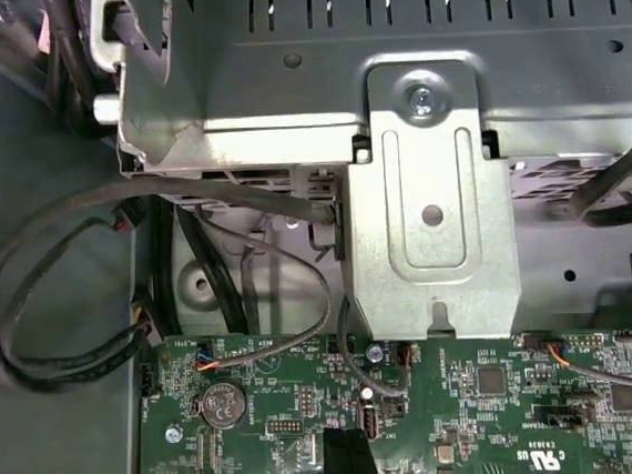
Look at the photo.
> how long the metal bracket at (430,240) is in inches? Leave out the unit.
2.4
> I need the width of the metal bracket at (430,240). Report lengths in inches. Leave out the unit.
1.6
